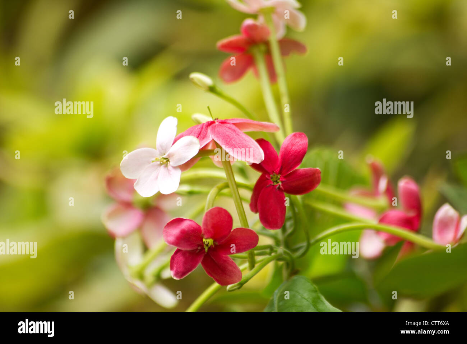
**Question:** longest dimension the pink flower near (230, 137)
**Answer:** 3.2 centimetres

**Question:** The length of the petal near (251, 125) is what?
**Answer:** 2.1 centimetres

